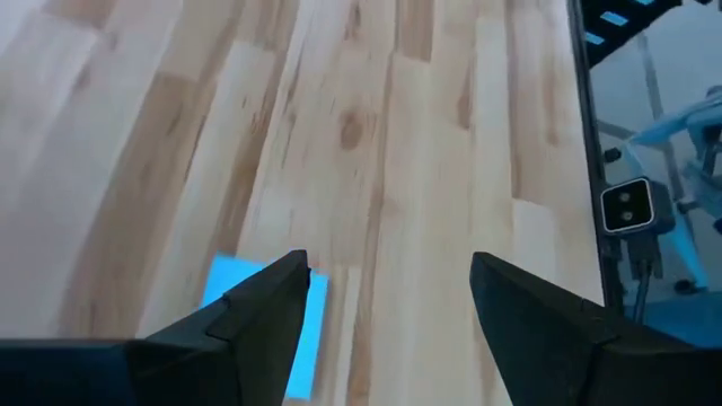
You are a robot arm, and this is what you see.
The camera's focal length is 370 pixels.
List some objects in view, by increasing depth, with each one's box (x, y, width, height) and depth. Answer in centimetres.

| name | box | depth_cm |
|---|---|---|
| blue square paper | [202, 255, 127, 145] | 23.5 |
| black square camera | [601, 177, 74, 59] | 31.5 |

